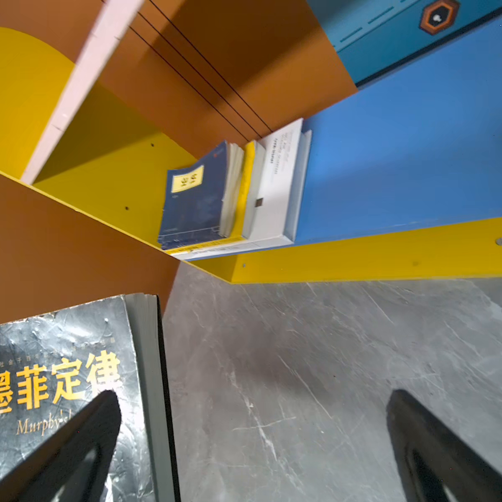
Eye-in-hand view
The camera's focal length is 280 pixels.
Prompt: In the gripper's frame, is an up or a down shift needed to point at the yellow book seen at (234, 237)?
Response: Down.

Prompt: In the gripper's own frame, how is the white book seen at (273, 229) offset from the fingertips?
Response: Right: 3.1 centimeters, then down: 5.5 centimeters, then forward: 25.9 centimeters.

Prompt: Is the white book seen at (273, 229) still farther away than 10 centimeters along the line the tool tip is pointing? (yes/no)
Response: Yes.

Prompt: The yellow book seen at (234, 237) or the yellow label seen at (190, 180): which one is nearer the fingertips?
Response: yellow book

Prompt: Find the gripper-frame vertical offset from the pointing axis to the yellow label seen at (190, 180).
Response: Down: 4.2 centimeters.

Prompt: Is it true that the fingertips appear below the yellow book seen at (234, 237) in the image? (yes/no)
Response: Yes.

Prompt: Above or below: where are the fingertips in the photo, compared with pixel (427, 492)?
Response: Above.

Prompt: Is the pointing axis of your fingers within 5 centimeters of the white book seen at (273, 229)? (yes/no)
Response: No.

